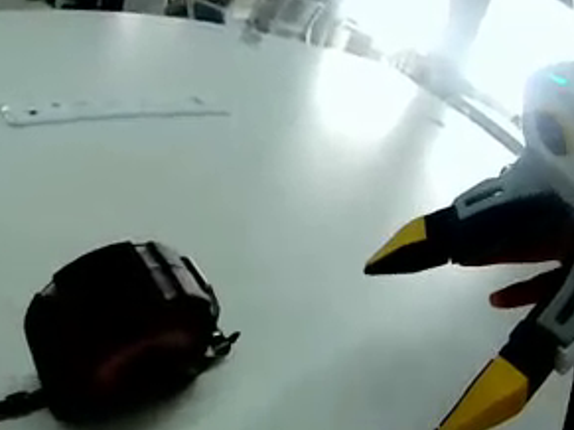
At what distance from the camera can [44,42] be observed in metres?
0.579

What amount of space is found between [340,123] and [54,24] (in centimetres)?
58.8

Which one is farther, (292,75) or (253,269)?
(292,75)

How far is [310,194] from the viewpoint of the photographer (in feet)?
1.499

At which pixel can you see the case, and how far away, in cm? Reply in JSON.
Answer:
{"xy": [125, 326], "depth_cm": 14.1}

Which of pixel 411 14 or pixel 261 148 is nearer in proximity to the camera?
pixel 261 148

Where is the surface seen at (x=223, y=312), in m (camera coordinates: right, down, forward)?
(-0.041, 0.064, 0.270)

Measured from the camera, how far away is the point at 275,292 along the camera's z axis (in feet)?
1.008

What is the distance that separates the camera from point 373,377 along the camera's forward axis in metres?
0.282

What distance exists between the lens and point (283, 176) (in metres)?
0.464

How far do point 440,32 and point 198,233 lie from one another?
5372 mm

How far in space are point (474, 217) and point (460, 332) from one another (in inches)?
7.54

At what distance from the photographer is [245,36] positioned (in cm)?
109.0

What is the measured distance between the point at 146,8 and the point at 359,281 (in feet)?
10.832

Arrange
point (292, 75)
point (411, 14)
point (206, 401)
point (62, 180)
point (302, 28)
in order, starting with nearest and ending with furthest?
point (206, 401) < point (62, 180) < point (292, 75) < point (302, 28) < point (411, 14)

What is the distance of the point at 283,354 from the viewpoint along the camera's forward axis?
0.865ft

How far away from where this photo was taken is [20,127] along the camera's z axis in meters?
0.348

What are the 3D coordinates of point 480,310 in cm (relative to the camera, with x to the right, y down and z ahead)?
(22.4, 9.7, 42.7)
